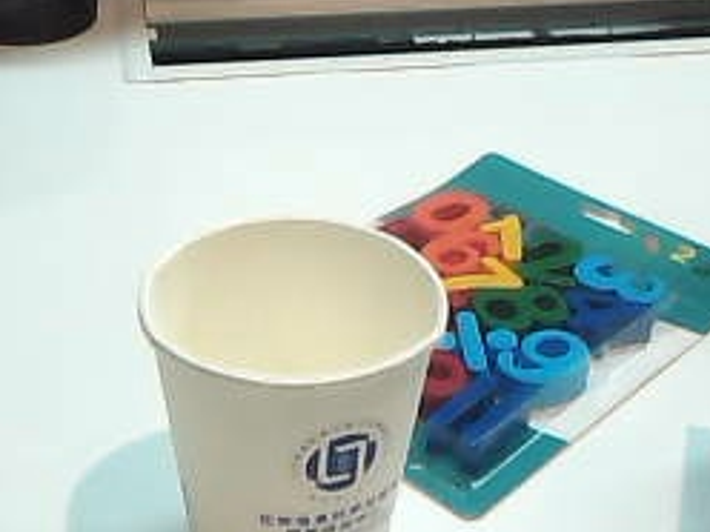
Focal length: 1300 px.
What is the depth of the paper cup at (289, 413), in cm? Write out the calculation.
Physical size ≈ 6.3 cm
Endpoints: (173, 441), (424, 381)
Apparent size = √((424 - 173)² + (441 - 381)²) = 258 px
Depth = focal length × physical size / apparent size = 1300 × 6.3 / 258 = 31.7 cm
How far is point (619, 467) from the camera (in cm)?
39.0
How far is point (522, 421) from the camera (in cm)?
40.2
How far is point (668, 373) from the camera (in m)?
0.429
